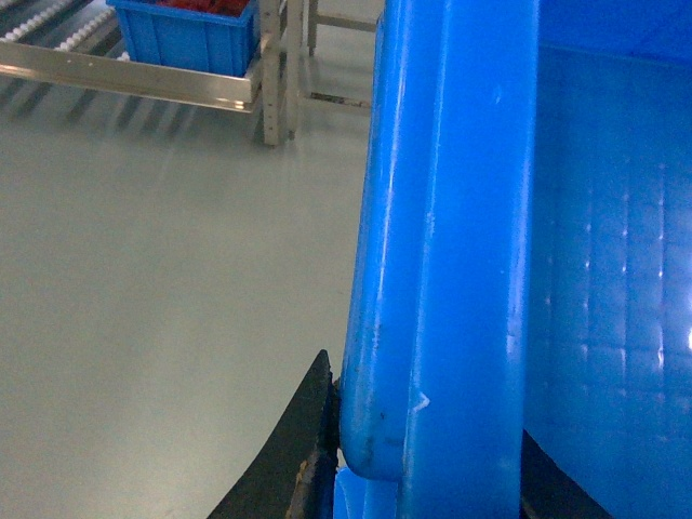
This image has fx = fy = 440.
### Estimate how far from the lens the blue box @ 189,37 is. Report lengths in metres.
It's 1.116 m away.

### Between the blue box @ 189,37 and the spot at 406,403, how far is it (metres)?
Around 1.293 m, point to point.

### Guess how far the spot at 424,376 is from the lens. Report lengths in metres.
The spot at 424,376 sits about 0.062 m away.

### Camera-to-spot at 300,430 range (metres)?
Close to 0.072 m.

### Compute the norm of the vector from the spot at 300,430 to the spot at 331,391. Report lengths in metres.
0.014 m or so.

